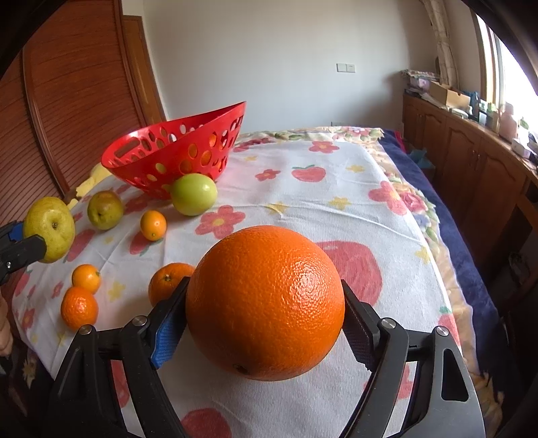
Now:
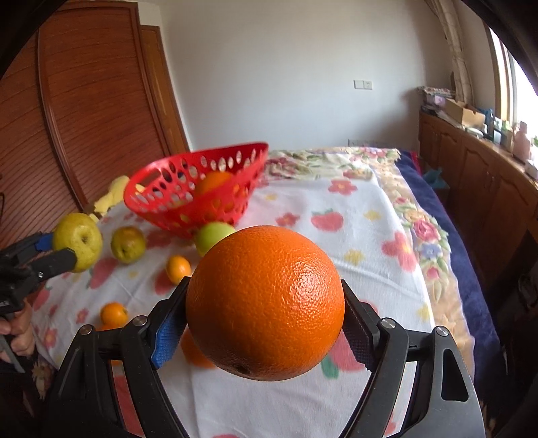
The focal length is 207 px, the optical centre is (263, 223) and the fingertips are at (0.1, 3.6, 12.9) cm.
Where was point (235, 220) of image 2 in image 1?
[214, 176]
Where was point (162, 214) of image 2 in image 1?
[136, 168]
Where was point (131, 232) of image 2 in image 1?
[107, 195]
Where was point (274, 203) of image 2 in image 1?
[254, 162]
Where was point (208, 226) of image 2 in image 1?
[185, 177]
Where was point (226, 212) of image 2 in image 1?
[204, 164]
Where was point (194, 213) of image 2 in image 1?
[171, 164]
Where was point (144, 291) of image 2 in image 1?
[118, 253]
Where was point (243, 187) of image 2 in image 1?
[220, 139]
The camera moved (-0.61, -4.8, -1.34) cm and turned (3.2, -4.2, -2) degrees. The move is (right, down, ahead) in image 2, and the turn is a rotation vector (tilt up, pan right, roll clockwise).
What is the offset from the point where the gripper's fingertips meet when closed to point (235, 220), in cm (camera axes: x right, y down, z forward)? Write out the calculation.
Same point in image 1: (214, 176)
Lens distortion: small
Corrected for the turn = (214, 176) rotated by (-3.2, 4.2, 2) degrees = (232, 187)
Disparity in y = 187 - 220 = -33 px
Pixels from centre = 187 - 223 = -36 px
Depth = (focal length · move down - pixels from centre · move ahead) / disparity = (207 · (-4.8) - (-36) · (-1.34)) / (-33) = (-993.6 - 48.24) / (-33) = -1041.84 / (-33) = 31.6 cm
Right of the camera = (x - centre x) · depth / focal length = (235 - 263) · 31.6 / 207 = -4.3 cm
Down from the camera = (y - centre y) · depth / focal length = (220 - 223) · 31.6 / 207 = -0.5 cm
Offset = (right, down, depth) - fingertips = (-4.3, -0.5, 31.6) - (0.1, 3.6, 12.9) = (-4.4, -4.1, 18.7) cm
Between the fingers? no
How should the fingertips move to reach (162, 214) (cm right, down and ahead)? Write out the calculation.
Same point in image 1: (136, 168)
Lens distortion: too large to triangulate
Depth by eye ≈ 22.2 cm
Right of the camera ≈ -11.9 cm
Down from the camera ≈ -1.1 cm
Offset = (right, down, depth) - fingertips = (-11.9, -1.1, 22.2) - (0.1, 3.6, 12.9) = (-12.0, -4.7, 9.3) cm
Between the fingers? no
